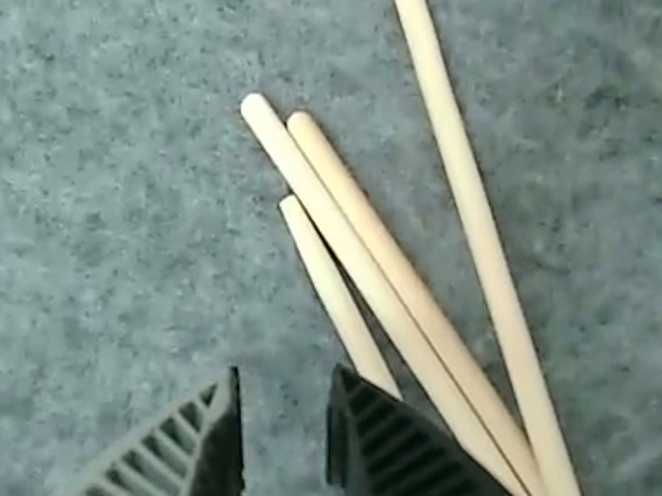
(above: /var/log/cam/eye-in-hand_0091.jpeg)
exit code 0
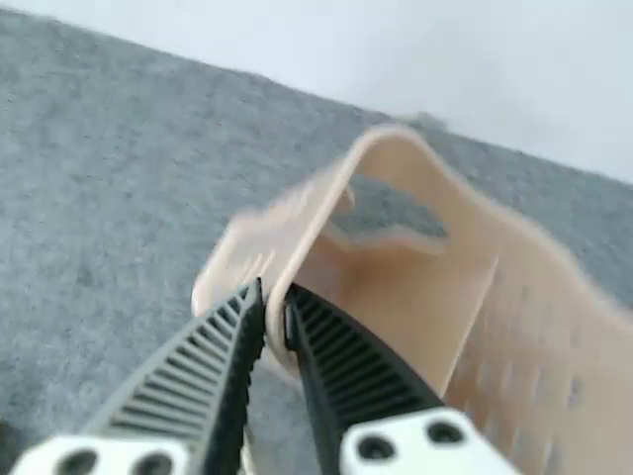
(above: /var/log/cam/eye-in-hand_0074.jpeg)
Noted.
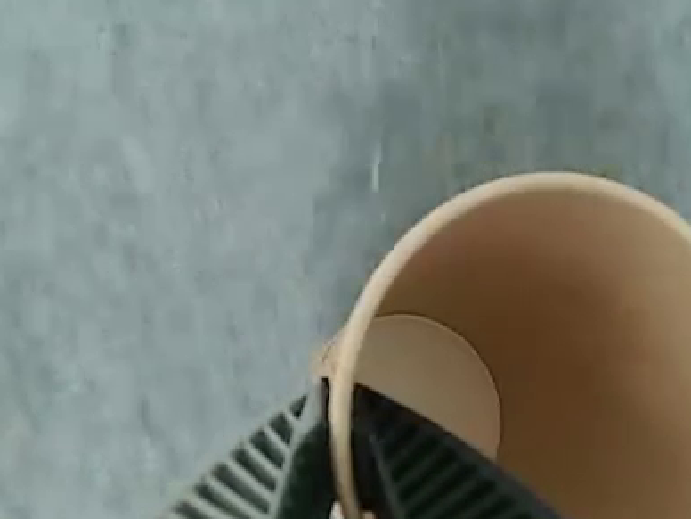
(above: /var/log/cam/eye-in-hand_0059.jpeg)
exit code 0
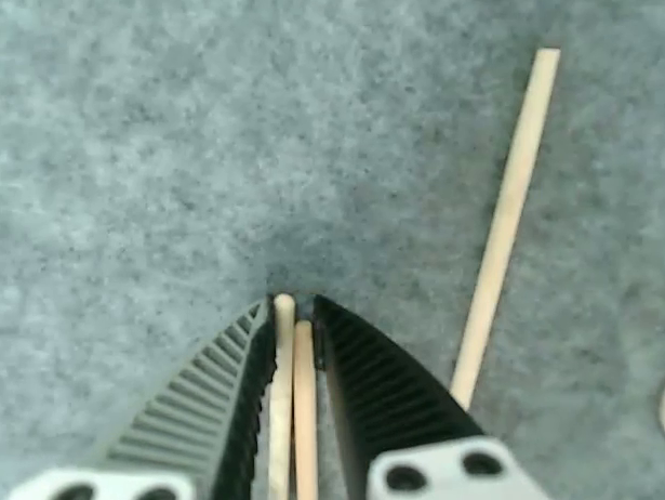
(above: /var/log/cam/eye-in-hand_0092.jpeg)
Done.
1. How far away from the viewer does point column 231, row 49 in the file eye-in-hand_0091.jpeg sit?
16.7 cm.
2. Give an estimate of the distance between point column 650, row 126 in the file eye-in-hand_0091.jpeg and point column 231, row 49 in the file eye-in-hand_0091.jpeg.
8.9 cm.
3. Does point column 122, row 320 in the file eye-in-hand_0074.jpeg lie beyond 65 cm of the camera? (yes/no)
No.
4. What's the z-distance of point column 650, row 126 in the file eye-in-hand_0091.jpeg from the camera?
16.6 cm.
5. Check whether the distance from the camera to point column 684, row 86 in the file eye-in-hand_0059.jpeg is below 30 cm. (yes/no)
Yes.
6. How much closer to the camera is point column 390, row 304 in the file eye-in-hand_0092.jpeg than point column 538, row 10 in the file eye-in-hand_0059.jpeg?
9.8 cm.
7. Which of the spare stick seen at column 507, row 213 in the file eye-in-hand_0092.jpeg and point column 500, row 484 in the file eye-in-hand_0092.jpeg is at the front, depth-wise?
Point column 500, row 484 in the file eye-in-hand_0092.jpeg.
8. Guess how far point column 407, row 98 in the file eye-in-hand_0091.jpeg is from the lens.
16.6 cm.
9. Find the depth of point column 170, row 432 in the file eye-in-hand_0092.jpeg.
8.4 cm.
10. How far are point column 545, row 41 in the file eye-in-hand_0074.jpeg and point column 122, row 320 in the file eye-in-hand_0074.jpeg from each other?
34.9 cm.
